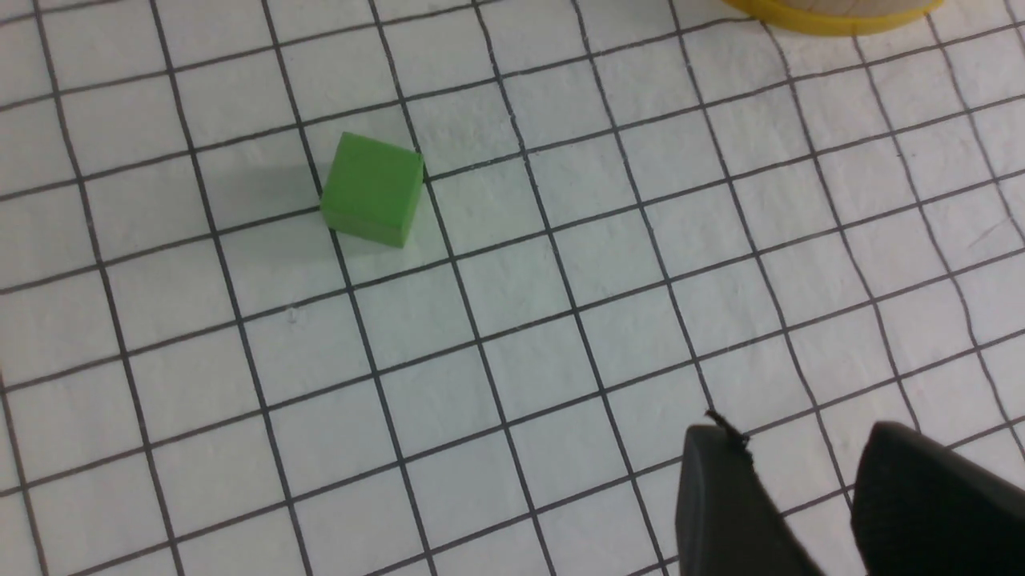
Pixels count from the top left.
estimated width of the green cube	4 cm
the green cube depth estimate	31 cm
